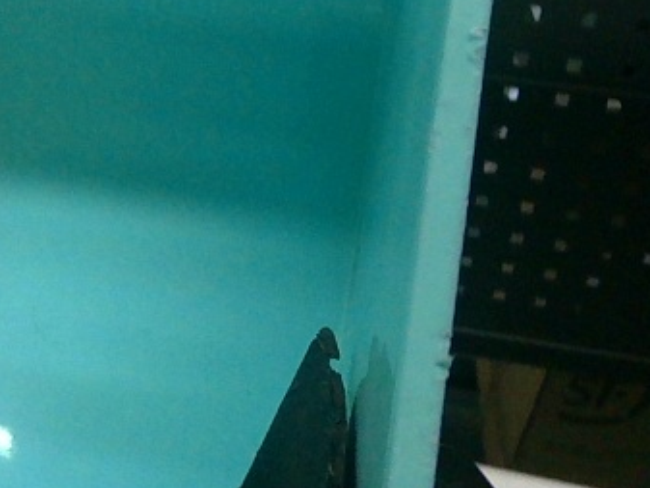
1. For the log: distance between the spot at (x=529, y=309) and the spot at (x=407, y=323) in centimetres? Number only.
71.4
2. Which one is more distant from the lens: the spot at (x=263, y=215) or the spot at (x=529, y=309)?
spot at (x=529, y=309)
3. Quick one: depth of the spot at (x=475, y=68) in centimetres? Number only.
6.5
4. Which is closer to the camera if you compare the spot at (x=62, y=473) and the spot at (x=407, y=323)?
spot at (x=407, y=323)
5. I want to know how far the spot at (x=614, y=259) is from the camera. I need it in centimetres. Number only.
70.9
